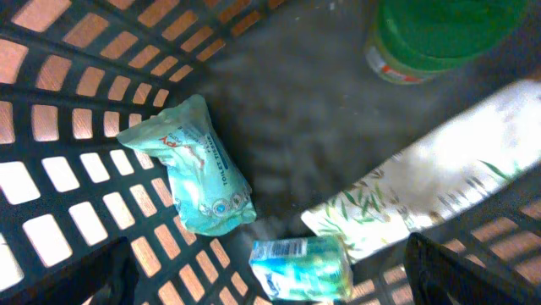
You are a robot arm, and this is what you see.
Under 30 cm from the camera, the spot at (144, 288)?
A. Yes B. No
A

